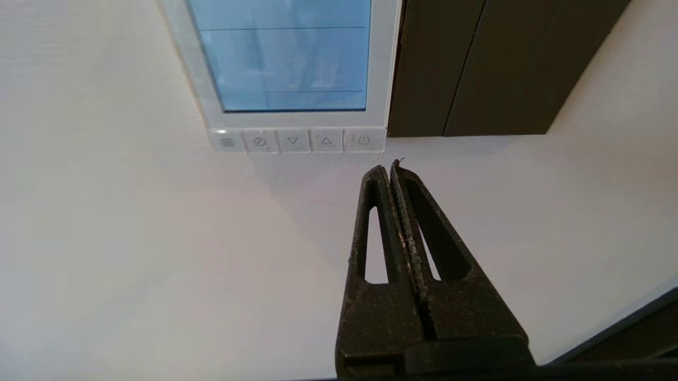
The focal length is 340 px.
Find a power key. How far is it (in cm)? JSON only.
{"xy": [363, 141], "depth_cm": 16.4}
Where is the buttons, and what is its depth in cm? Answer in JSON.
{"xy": [299, 141], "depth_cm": 16.5}
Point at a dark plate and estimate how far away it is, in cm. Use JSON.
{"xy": [450, 69], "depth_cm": 14.3}
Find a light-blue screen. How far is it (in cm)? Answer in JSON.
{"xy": [286, 53], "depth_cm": 13.2}
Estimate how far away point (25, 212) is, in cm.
23.9
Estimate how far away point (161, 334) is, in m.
0.406
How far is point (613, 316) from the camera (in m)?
0.401
